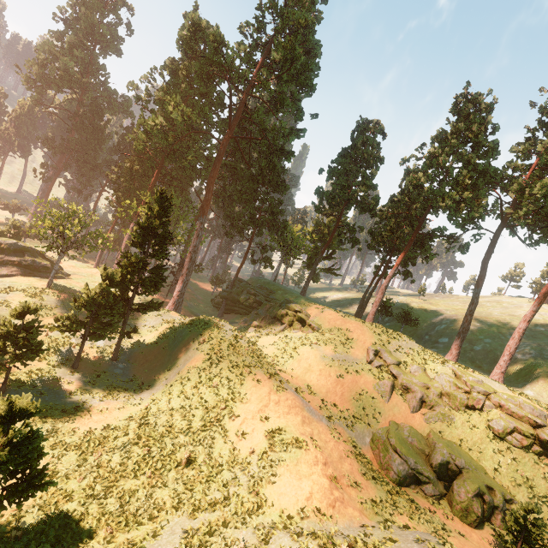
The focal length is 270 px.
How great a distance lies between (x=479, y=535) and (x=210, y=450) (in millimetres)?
16404

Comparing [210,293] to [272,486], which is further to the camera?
[210,293]

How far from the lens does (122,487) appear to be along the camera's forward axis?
1338 centimetres

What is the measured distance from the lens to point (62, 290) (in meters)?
31.8

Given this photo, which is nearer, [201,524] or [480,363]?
[201,524]

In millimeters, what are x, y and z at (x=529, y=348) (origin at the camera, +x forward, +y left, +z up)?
(33875, -31599, -9263)

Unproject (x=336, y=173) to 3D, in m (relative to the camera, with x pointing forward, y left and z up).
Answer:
(42.19, -9.56, 15.49)

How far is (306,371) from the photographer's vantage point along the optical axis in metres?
26.2

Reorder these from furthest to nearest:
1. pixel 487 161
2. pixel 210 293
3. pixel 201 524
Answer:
1. pixel 210 293
2. pixel 487 161
3. pixel 201 524

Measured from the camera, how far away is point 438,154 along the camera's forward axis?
31.1 m

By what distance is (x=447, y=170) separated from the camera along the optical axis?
33.3 meters

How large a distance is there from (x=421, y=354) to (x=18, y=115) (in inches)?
3751

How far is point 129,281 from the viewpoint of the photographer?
82.7 feet

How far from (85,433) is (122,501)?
592 cm

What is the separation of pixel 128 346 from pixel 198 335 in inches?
326

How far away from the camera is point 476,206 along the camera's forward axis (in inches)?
1225

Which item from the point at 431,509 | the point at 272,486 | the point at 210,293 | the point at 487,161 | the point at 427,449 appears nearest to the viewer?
the point at 272,486

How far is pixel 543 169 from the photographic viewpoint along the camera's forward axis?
31.8 metres

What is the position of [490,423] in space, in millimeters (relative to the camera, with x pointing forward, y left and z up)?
(20297, -16016, -11068)

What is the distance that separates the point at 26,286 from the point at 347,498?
36116mm

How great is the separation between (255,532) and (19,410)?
1036 cm

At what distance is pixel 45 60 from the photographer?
51.4 metres

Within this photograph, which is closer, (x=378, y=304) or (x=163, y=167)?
(x=378, y=304)
